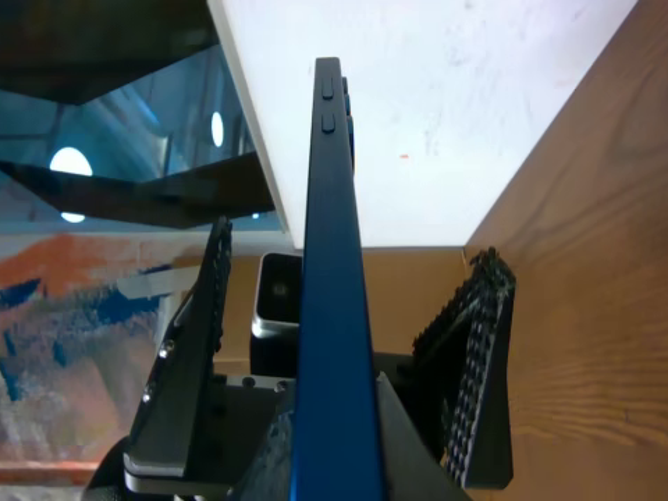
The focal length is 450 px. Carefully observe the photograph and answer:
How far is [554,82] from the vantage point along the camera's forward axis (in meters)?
0.468

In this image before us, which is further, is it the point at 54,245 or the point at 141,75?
the point at 54,245

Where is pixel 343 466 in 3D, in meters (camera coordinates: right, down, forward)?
(0.001, 0.031, 0.065)

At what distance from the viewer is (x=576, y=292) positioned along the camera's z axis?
1.595 feet

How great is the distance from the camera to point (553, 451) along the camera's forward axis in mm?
544

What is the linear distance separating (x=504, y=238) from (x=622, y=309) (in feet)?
0.995

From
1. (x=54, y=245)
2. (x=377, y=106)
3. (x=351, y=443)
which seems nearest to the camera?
(x=351, y=443)

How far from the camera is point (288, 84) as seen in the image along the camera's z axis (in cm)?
48.6

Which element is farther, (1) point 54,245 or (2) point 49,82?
(1) point 54,245

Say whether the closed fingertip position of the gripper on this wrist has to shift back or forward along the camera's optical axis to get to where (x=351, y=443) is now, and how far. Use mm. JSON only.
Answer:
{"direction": "back", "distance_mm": 27}

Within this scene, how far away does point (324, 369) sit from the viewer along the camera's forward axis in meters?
0.077

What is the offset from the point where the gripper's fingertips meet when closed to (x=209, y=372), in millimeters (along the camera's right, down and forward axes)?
(-39, 6, 54)

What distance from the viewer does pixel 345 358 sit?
0.256 feet

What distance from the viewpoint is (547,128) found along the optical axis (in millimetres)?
543

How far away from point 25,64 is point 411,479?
0.627 meters

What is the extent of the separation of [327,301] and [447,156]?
55.9 centimetres

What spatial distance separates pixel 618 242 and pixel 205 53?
0.457 m

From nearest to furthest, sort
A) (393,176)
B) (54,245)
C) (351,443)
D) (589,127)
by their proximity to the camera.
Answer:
(351,443) < (589,127) < (393,176) < (54,245)

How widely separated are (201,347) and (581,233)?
1.504 feet

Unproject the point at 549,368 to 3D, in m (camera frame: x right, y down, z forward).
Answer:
(0.261, 0.143, 0.553)

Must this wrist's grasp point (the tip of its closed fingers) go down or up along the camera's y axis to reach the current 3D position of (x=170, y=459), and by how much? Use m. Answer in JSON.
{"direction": "down", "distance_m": 0.028}

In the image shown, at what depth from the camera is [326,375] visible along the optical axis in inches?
3.00

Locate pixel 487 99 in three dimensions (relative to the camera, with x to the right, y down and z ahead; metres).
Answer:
(0.168, -0.165, 0.495)

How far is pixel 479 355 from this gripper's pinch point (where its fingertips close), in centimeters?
7.6

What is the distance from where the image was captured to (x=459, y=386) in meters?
0.167

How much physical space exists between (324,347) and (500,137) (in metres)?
0.546

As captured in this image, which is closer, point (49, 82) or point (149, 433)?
point (149, 433)
